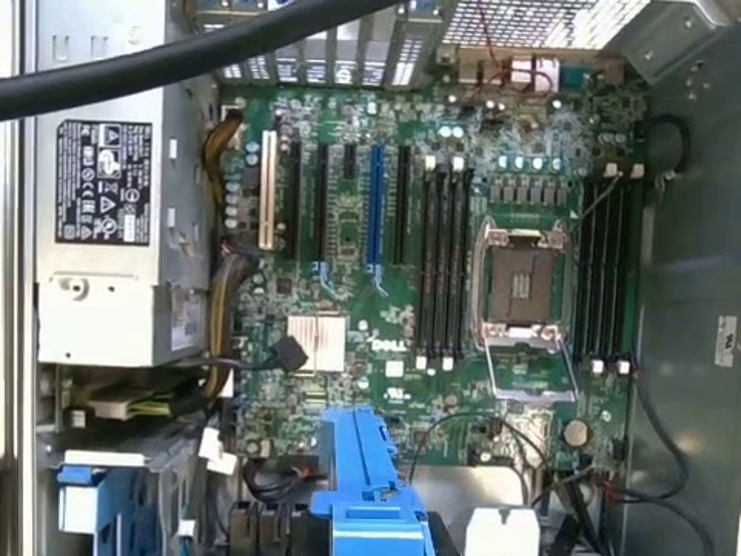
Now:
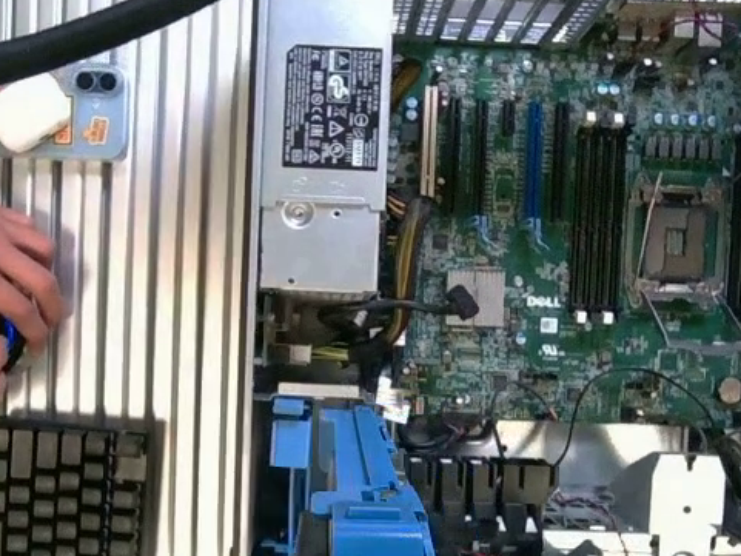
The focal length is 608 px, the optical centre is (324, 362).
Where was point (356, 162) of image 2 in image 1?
[128, 238]
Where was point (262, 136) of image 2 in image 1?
[34, 212]
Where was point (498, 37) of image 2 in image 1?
[339, 79]
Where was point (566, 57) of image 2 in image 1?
[411, 98]
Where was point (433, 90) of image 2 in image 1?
[272, 135]
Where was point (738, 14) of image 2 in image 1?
[576, 58]
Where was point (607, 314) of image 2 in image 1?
[446, 360]
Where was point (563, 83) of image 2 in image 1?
[408, 125]
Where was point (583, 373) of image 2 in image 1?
[429, 416]
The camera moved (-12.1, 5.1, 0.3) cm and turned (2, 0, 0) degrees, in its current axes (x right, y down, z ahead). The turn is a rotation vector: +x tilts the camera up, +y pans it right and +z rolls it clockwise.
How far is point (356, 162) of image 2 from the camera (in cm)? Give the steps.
Same point in image 1: (128, 238)
Lens distortion: small
With the camera's turn undone = (128, 238) rotated by (-2, 0, 0) degrees = (129, 260)
Shift in x = 129 - 356 = -227 px
Pixels from centre = 129 - 324 = -195 px
Depth = (focal length * move right - pixels from centre * move ahead) / shift = (608 * (-12.1) - (-195) * 0.3) / (-227) = (-7356.8 - (-58.5)) / (-227) = -7298.3 / (-227) = 32.2 cm
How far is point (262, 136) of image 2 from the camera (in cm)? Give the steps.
Same point in image 1: (34, 212)
Lens distortion: small
With the camera's turn undone = (34, 212) rotated by (-2, 0, 0) degrees = (36, 234)
Shift in x = 36 - 262 = -226 px
Pixels from centre = 36 - 324 = -288 px
Depth = (focal length * move right - pixels from centre * move ahead) / shift = (608 * (-12.1) - (-288) * 0.3) / (-226) = (-7356.8 - (-86.4)) / (-226) = -7270.4 / (-226) = 32.2 cm
